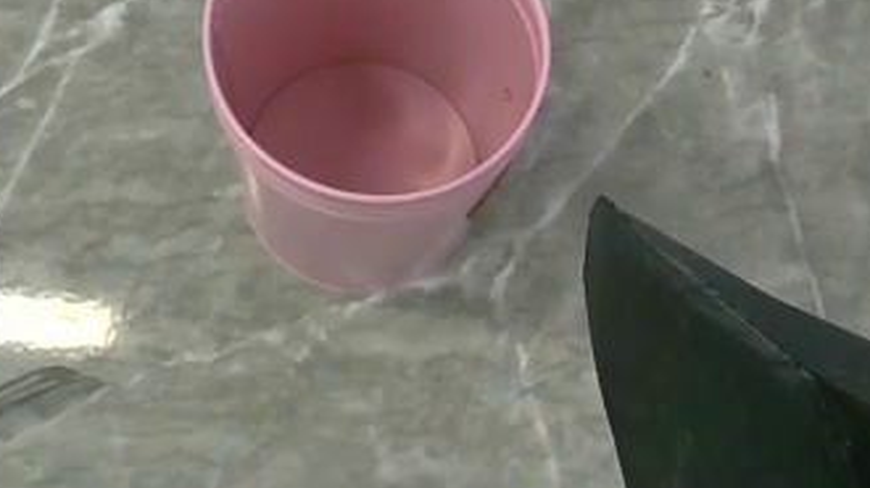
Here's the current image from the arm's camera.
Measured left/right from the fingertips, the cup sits 2.9 centimeters right.
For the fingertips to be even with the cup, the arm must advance 22.1 centimeters.
